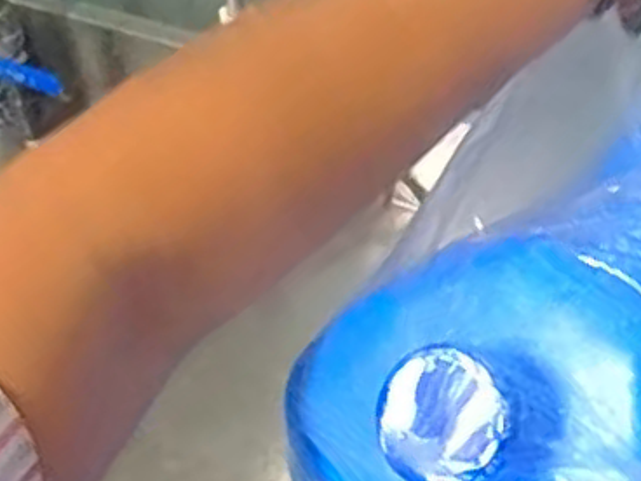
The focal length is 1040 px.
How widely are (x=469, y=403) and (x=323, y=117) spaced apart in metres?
0.097

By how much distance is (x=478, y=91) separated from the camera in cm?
33.5

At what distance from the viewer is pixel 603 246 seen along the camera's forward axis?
28.5 centimetres

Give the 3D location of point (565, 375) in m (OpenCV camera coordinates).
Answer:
(0.061, 0.034, 0.260)

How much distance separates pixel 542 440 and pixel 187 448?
1.501 ft

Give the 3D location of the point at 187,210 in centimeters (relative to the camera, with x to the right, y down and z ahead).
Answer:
(-3.7, -0.8, 28.9)

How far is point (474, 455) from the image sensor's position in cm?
25.3

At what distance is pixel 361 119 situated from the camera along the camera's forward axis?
309mm

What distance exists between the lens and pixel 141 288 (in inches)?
11.01

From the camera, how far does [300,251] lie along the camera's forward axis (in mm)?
319

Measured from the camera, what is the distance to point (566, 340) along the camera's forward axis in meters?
0.265

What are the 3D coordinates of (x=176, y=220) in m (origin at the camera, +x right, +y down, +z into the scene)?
(-0.040, -0.005, 0.287)

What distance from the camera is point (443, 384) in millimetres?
263

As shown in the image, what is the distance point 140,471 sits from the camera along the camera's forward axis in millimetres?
676
